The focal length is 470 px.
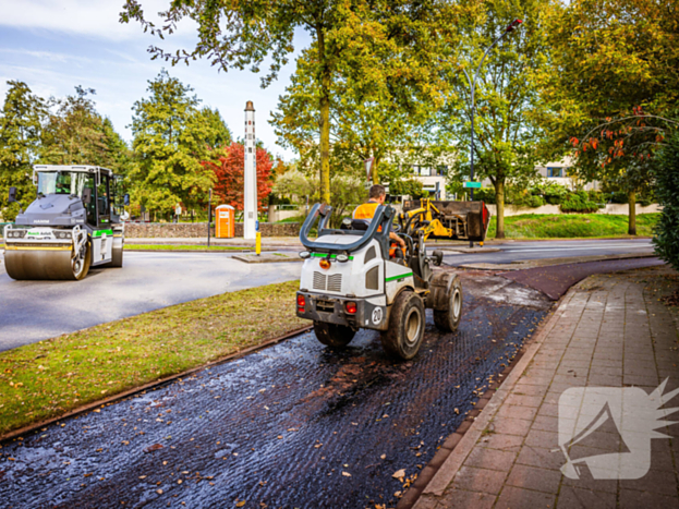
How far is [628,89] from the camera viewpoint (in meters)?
12.4

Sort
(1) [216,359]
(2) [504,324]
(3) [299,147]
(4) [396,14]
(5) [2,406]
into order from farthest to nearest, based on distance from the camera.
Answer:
(3) [299,147], (4) [396,14], (2) [504,324], (1) [216,359], (5) [2,406]

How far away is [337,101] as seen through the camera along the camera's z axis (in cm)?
2682

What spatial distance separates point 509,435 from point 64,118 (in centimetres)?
4727

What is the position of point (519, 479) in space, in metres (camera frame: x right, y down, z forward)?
(1.21, 1.51, 3.16)

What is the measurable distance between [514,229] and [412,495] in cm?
3695

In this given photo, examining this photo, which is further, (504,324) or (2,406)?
(504,324)

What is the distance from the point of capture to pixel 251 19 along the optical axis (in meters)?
6.87

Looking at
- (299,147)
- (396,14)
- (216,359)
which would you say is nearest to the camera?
(216,359)

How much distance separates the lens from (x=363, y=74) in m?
11.9

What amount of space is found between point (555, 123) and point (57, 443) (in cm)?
1621

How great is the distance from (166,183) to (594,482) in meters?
41.6

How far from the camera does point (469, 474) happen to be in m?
3.24

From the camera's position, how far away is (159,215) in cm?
5349

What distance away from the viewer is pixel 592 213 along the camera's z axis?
4393 centimetres

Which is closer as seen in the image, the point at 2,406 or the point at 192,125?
the point at 2,406

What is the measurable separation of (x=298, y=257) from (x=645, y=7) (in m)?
13.3

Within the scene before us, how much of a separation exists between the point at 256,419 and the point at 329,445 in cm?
84

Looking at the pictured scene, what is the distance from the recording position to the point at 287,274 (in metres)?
14.0

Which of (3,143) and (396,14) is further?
(3,143)

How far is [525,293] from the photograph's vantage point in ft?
35.4

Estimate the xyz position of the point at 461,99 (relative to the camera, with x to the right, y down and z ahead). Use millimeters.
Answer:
(7725, -9785, 29681)

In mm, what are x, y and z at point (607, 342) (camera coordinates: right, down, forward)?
(3666, 1207, 6382)
